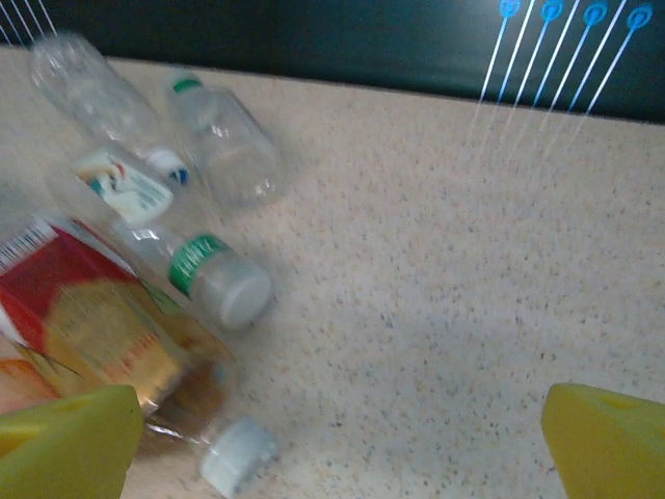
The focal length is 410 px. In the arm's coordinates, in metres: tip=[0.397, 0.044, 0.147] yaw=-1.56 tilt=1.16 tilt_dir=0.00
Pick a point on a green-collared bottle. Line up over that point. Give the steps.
Green-collared bottle: at (197, 266)
Where the gripper would land: below the picture
Offset right in the picture ≈ -0.076 m
Offset up in the picture ≈ 0.109 m
Picture right, in the arm's axes = (cos(yaw), sin(yaw)) = (cos(-1.56), sin(-1.56)) = (0.011, -1.000)
Picture up, in the arm's axes = (-sin(yaw), cos(yaw)) = (1.000, 0.011)
Move = offset right × picture right + offset up × picture up = -0.076 × (0.011, -1.000) + 0.109 × (1.000, 0.011) = (0.108, 0.077) m
New position = tip + move = (0.397, 0.044) + (0.108, 0.077) = (0.505, 0.121) m
Distance to move = √(0.108² + 0.077²) = 0.133 m
Already lined up (within 0.02 m)? 0.133 ≥ 0.02, so no
